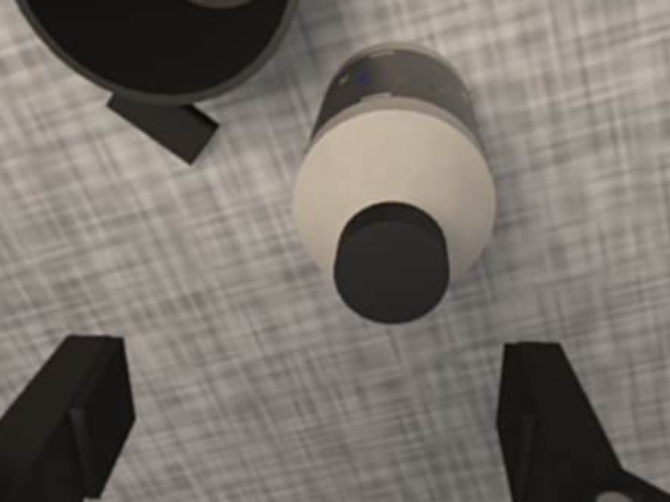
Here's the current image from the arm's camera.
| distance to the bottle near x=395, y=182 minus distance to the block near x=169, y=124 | -112 mm |
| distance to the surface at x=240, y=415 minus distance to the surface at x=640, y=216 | 66 mm |
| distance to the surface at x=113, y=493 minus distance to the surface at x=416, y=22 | 124 mm |
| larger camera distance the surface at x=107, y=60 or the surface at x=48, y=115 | The surface at x=48, y=115 |
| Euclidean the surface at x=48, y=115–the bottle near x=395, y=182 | 189 mm |
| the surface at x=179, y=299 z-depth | 371 mm |
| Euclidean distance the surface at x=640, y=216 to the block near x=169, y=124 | 204 mm |
